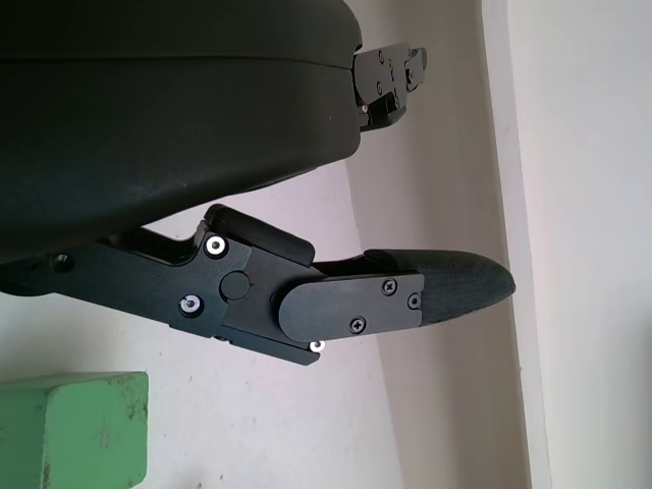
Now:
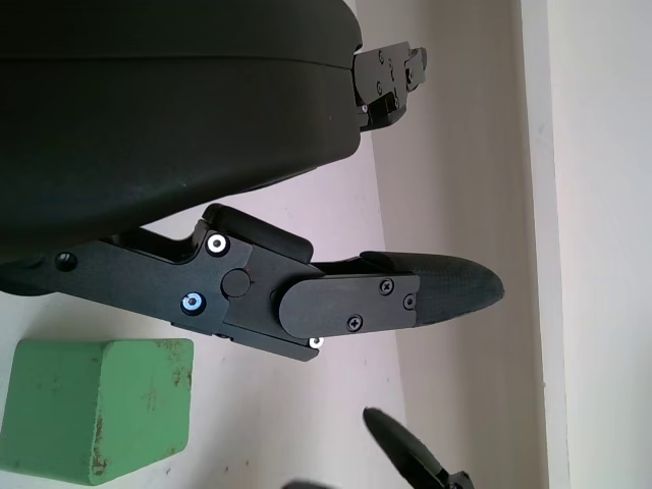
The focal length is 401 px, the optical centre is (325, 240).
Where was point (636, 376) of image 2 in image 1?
[604, 362]
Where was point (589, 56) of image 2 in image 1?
[550, 53]
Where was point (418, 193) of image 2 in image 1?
[390, 191]
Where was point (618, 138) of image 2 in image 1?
[581, 132]
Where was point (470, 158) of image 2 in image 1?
[439, 156]
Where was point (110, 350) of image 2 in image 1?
[55, 397]
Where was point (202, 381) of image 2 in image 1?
[169, 402]
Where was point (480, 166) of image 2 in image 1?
[449, 164]
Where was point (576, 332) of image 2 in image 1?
[547, 322]
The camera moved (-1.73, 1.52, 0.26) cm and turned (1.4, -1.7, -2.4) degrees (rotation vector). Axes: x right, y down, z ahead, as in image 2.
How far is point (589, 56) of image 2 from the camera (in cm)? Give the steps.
In image 1: (550, 53)
Lens distortion: small
Without the rotation = (550, 53) rotated by (-1.4, 1.7, 2.4) degrees = (571, 71)
Disparity in x = 571 - 589 = -18 px
Pixels from centre = 571 - 325 = 246 px
Depth = (focal length · move right - pixels from centre · move ahead) / disparity = (401 · (-1.73) - 246 · 0.26) / (-18) = (-693.73 - 63.96) / (-18) = -757.69 / (-18) = 42.1 cm
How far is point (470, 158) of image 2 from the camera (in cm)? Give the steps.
In image 1: (439, 156)
Lens distortion: small
Without the rotation = (439, 156) rotated by (-1.4, 1.7, 2.4) degrees = (455, 171)
Disparity in x = 455 - 470 = -15 px
Pixels from centre = 455 - 325 = 130 px
Depth = (focal length · move right - pixels from centre · move ahead) / disparity = (401 · (-1.73) - 130 · 0.26) / (-15) = (-693.73 - 33.8) / (-15) = -727.53 / (-15) = 48.5 cm
